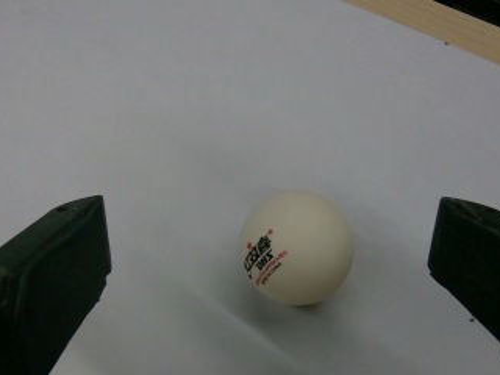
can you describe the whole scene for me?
an off-white ball with black and red printing rests on a plain, light grey-white surface. dark gripper fingers come in from the left and right edges. a strip of what looks like light wood runs across the top right corner.
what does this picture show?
a cream-white ping pong ball with printed markings sits on a pale surface between two dark gripper fingers.
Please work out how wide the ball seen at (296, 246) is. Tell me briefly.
Approximately 3.4 cm.
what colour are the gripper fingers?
they're very dark, pretty much black.
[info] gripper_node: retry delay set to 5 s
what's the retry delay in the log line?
the retry delay is 5 s.
